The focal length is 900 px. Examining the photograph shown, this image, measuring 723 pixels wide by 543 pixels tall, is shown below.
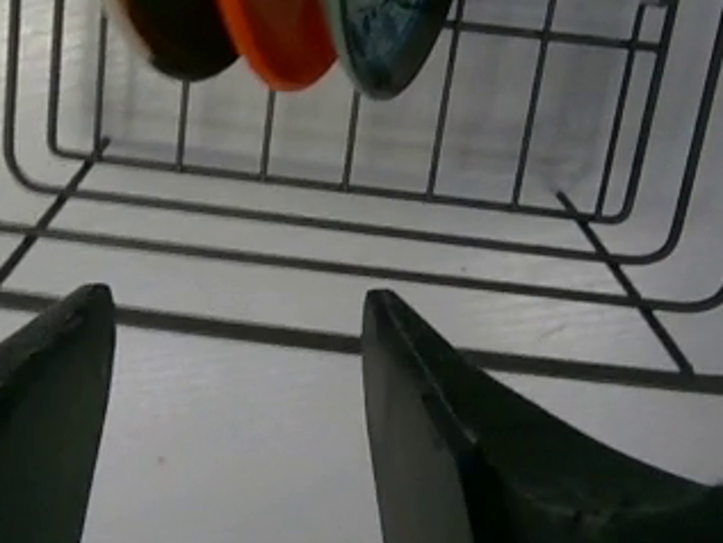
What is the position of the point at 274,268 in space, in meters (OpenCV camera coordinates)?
(-0.034, -0.002, 0.350)

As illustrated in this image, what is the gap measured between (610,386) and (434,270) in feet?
0.283

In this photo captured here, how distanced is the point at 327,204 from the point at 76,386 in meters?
0.228

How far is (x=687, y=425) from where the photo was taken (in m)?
0.380

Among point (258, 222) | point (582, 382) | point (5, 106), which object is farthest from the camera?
point (582, 382)

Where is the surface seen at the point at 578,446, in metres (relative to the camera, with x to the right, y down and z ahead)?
(0.020, 0.016, 0.086)

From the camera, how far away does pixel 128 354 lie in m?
0.360

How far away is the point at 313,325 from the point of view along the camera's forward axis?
359 mm

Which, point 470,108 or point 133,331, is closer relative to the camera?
point 470,108

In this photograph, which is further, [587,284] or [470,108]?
[587,284]

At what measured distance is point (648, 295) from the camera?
0.361 m

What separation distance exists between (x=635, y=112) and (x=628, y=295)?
0.072 meters

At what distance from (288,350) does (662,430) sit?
15.5 centimetres

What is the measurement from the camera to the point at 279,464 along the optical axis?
37.9 centimetres

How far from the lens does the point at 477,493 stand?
0.072m

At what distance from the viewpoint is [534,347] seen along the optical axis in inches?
14.41

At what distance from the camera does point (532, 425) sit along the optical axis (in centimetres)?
9.2

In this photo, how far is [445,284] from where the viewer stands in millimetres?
353

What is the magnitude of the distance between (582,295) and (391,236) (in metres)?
0.079

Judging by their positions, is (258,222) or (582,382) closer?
(258,222)

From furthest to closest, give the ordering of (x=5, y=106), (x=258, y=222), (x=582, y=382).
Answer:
1. (x=582, y=382)
2. (x=258, y=222)
3. (x=5, y=106)

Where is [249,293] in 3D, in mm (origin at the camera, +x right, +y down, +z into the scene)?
(-44, 8, 353)

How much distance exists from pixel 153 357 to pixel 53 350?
25.8cm
